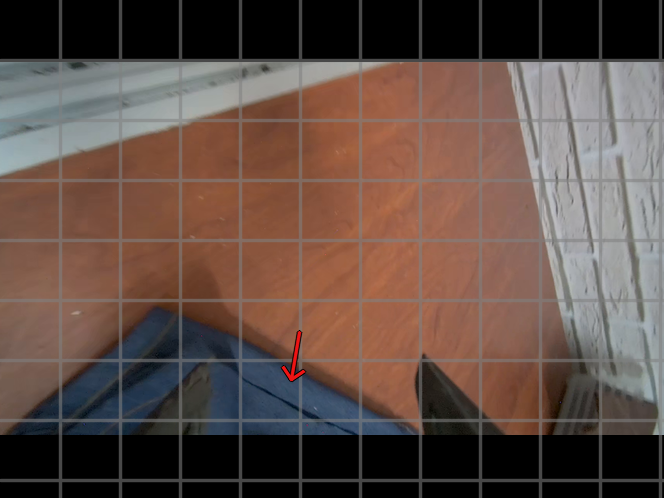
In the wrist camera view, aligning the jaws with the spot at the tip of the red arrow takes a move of 17 mm to the left and 100 mm down.
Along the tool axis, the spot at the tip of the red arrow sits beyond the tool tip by 64 mm.
